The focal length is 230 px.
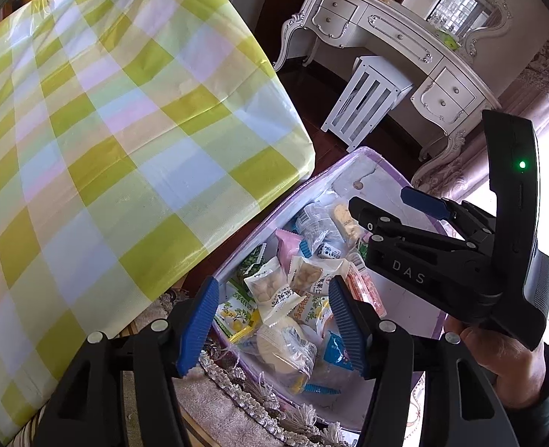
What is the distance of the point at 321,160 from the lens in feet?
3.638

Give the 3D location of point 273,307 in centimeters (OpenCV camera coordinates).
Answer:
(-0.1, 9.1, 24.2)

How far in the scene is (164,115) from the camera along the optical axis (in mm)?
198

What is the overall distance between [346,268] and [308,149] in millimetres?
157

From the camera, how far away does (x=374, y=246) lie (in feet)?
0.403

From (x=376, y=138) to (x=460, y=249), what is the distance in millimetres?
1519

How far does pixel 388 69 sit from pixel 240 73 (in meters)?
1.048

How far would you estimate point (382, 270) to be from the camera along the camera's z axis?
12.2 centimetres

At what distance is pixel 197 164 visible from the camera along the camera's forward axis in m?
0.188

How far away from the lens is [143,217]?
0.510ft

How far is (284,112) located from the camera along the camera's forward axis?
224mm

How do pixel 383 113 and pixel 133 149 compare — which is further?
pixel 383 113

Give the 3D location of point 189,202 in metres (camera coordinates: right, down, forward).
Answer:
(-0.066, -0.016, 0.172)

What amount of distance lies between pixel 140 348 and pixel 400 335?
8.8cm

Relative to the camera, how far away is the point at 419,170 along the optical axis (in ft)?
3.742

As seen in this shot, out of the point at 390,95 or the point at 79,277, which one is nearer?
the point at 79,277

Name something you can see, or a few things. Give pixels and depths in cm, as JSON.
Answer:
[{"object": "wrapped white bun", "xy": [284, 345], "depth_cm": 22.2}, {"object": "yellow-green checked cloth", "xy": [104, 142], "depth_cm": 16.7}]

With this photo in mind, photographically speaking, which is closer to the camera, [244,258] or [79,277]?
[79,277]
